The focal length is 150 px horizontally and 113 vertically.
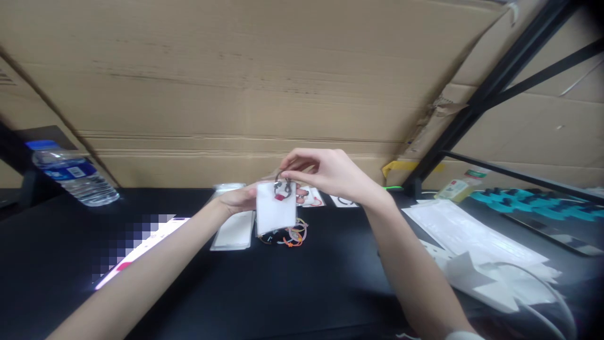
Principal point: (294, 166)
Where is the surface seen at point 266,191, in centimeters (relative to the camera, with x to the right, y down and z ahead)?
(-4.5, 5.3, 23.4)

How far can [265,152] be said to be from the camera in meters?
0.455

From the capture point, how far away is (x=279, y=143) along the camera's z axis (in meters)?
0.440

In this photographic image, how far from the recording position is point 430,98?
394 mm

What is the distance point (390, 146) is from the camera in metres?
0.492

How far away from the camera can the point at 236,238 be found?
1.030 ft

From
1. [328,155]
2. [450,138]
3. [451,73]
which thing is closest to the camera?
[328,155]

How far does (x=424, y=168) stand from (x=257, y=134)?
580 millimetres

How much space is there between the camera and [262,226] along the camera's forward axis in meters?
0.239

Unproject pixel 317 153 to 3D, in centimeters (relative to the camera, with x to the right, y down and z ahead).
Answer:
(3.2, -2.4, 19.7)

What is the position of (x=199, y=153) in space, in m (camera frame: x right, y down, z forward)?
(-0.283, -0.051, 0.435)

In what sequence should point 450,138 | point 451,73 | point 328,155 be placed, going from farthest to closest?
1. point 450,138
2. point 451,73
3. point 328,155

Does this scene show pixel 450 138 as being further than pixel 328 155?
Yes

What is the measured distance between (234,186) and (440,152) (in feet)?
2.192

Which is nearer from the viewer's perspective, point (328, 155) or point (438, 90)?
point (328, 155)

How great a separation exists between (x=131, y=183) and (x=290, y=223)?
0.554 m

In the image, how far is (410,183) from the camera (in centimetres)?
55.5

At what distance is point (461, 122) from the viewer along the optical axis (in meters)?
0.406

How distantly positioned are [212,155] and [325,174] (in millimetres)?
388

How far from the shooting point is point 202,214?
26.3 centimetres

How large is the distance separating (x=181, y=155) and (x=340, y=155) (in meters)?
0.466

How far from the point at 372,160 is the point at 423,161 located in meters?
0.166
